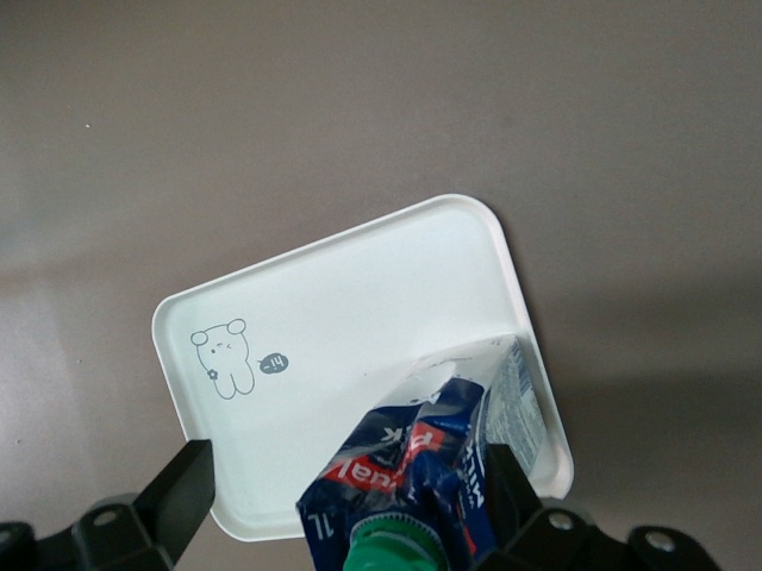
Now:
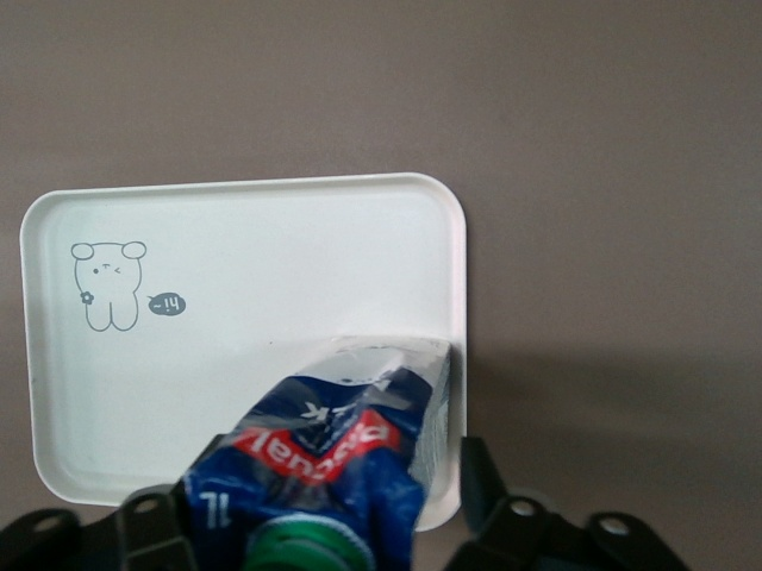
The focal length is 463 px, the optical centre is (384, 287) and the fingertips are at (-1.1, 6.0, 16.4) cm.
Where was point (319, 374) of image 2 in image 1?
[393, 401]
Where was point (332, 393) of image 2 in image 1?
[404, 414]
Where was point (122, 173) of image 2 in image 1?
[210, 267]
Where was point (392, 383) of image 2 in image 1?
[442, 395]
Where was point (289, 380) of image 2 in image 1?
[370, 413]
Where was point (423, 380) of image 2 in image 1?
[473, 383]
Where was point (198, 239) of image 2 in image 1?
[282, 304]
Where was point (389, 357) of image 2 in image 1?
[446, 370]
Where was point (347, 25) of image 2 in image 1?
[348, 87]
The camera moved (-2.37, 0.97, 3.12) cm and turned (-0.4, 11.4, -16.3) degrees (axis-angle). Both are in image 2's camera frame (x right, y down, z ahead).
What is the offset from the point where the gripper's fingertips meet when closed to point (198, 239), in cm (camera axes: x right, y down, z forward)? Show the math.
In image 1: (282, 304)
Lens distortion: small
Without the rotation = (282, 304) rotated by (0.4, -11.4, 16.3) degrees = (181, 257)
Shift in y = 257 − 239 = 18 px
Pixels from centre = 257 − 287 = -30 px
Depth = (focal length × move down − pixels from centre × move ahead) / shift = (463 × 0.97 − (-30) × 3.12) / 18 = (449.11 − (-93.6)) / 18 = 542.71 / 18 = 30.2 cm
Right of the camera = (x − centre x) × depth / focal length = (198 − 384) × 30.2 / 463 = -12.1 cm
Down from the camera = (y − centre y) × depth / focal length = (239 − 287) × 30.2 / 463 = -3.1 cm
Offset = (right, down, depth) − fingertips = (-12.1, -3.1, 30.2) − (-1.1, 6.0, 16.4) = (-11.0, -9.1, 13.8) cm
Between the fingers? no
